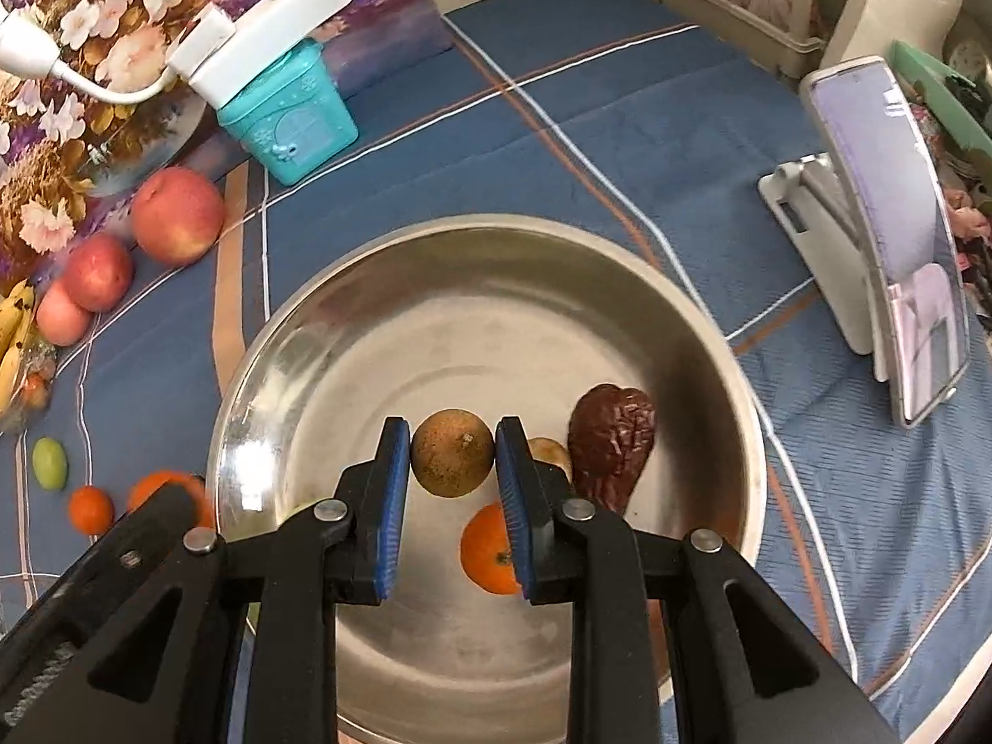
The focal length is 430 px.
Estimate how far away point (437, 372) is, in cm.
19.5
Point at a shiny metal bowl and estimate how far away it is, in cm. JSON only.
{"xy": [493, 317], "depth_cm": 19.4}
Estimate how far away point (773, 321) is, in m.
0.153
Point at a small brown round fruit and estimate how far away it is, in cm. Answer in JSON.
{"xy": [451, 446], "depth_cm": 11.8}
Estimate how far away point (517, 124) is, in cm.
24.7
